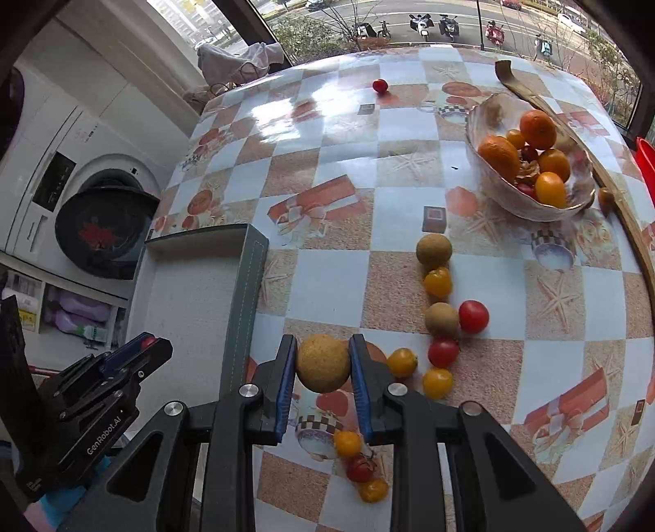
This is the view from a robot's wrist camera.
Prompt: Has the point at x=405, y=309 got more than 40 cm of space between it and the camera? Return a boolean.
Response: false

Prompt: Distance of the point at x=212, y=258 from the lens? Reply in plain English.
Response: The point at x=212, y=258 has a depth from the camera of 27.1 cm.

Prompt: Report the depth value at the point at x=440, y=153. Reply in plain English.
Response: The z-distance from the camera to the point at x=440, y=153 is 20.5 cm.

